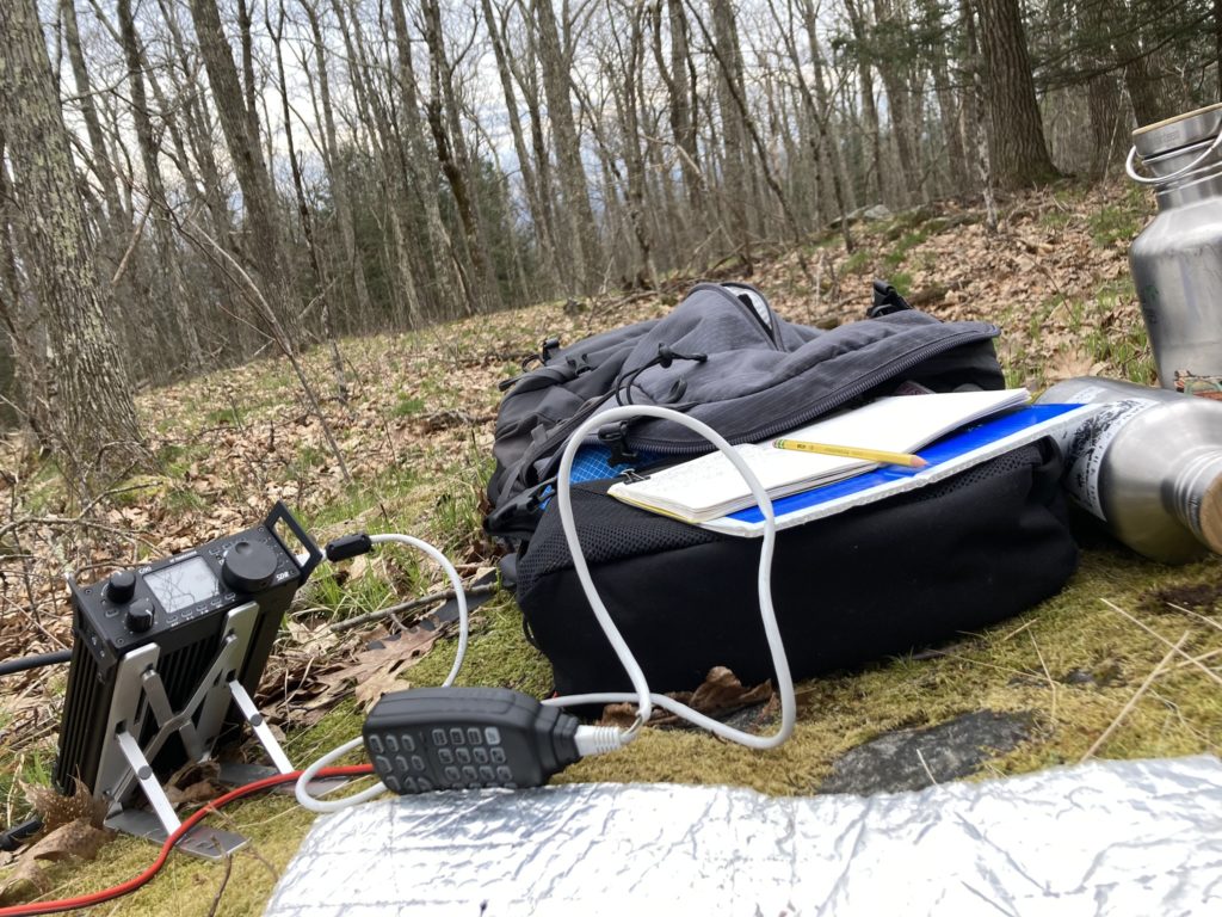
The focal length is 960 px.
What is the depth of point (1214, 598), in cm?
50.9
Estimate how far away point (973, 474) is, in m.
0.523
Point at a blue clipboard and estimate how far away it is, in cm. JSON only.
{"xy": [911, 478], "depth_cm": 51.1}
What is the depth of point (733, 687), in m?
0.540
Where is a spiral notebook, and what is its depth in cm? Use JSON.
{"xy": [809, 469], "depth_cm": 53.3}
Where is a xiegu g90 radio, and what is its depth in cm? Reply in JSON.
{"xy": [173, 658], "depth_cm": 52.6}
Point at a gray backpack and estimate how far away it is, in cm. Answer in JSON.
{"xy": [713, 385], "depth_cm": 69.5}
